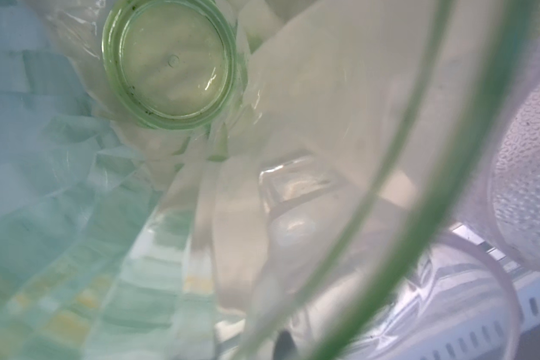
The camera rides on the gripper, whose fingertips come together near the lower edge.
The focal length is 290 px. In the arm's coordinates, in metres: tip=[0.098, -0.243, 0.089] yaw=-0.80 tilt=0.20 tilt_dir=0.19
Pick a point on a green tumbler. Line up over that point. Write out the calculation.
Green tumbler: at (169, 55)
Spot straight below the gripper: (258, 348)
Offset right in the picture ~ -0.033 m
Offset up in the picture ~ 0.089 m
Picture right, in the arm's axes = (cos(yaw), sin(yaw)) = (cos(-0.80), sin(-0.80)) = (0.697, -0.717)
Picture up, in the arm's axes = (-sin(yaw), cos(yaw)) = (0.717, 0.697)
Move = offset right * picture right + offset up * picture up = -0.033 * (0.697, -0.717) + 0.089 * (0.717, 0.697) = (0.041, 0.086) m
New position = tip + move = (0.098, -0.243) + (0.041, 0.086) = (0.139, -0.157) m
Length of the move = sqrt(0.041**2 + 0.086**2) = 0.095 m
Lined up before moving (within 0.02 m)? 0.095 >= 0.02, so no
